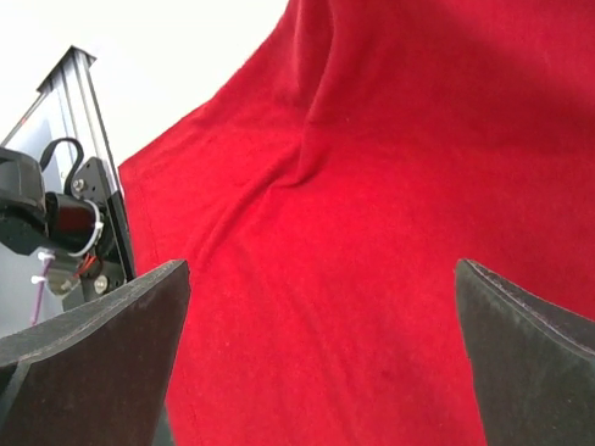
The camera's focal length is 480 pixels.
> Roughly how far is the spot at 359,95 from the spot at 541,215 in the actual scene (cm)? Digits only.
17.8
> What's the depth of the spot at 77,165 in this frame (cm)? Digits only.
58.6
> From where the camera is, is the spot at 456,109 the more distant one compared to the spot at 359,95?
No.
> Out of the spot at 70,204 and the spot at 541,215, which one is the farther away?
spot at 70,204
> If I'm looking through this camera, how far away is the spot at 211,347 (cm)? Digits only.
42.1
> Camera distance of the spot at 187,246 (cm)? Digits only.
46.8
